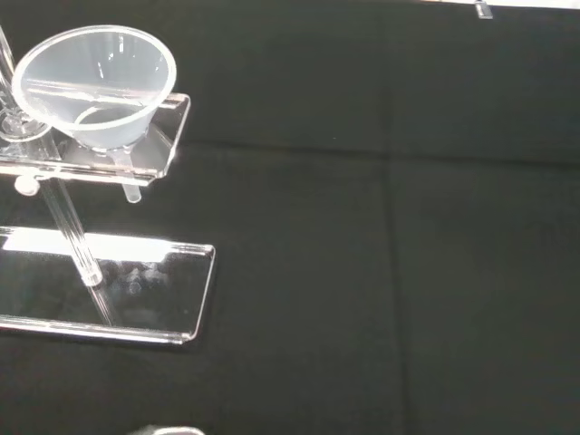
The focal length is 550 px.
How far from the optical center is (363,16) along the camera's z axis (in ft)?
2.596

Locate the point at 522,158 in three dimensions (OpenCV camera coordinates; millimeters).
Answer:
(251, -66, 610)

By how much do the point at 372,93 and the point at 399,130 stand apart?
71mm

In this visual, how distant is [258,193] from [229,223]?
4.8cm

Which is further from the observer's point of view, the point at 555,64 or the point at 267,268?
the point at 555,64

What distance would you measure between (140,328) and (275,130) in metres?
0.275

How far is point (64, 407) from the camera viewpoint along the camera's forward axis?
41.6cm

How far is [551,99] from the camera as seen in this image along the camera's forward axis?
0.680 metres

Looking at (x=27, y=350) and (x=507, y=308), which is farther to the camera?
(x=507, y=308)

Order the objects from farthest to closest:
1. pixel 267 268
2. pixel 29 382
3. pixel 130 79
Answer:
pixel 267 268 → pixel 29 382 → pixel 130 79

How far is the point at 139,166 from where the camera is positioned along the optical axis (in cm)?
32.4

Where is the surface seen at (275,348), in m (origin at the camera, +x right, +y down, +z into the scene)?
(-0.014, 0.106, 0.451)

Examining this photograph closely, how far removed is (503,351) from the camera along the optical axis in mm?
458

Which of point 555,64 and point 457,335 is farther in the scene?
point 555,64

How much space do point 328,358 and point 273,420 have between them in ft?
0.217

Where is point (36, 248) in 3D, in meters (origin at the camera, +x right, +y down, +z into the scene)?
(-0.232, 0.028, 0.507)

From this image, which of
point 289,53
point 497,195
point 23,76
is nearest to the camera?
point 23,76

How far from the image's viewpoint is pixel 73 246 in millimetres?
438

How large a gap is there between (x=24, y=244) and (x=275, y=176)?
0.247 meters

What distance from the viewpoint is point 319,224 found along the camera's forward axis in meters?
0.539

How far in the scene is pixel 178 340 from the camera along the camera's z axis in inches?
17.82

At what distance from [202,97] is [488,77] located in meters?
0.358

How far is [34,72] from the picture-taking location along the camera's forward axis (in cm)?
31.8
